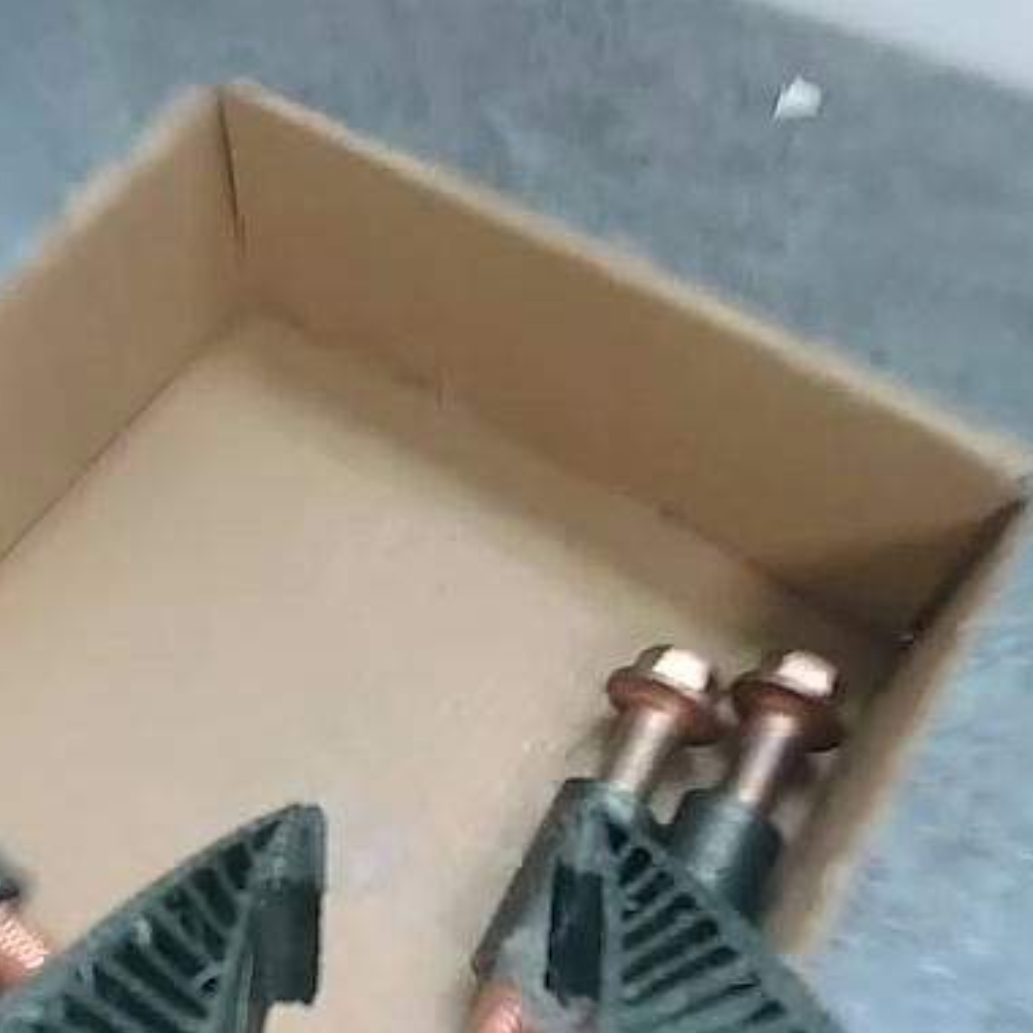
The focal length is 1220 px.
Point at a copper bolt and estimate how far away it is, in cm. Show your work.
Pixel: (786, 699)
Edges: (778, 799), (791, 650)
Apparent span = sqrt((791 - 778)^2 + (799 - 650)^2) = 150 px
Real span: about 2.5 cm
Distance from the camera = focal length * real span / apparent span = 1220 * 2.5 / 150 = 20.3 cm
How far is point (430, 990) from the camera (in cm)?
19.7
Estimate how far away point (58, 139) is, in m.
0.288
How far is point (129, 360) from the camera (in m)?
0.233
